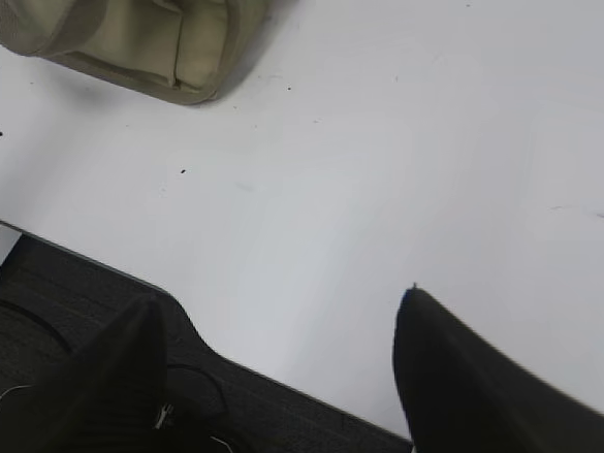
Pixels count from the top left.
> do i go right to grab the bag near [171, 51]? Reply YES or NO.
NO
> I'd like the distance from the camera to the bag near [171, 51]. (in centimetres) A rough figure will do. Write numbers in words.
thirty-six centimetres
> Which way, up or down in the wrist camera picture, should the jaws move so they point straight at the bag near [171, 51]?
up
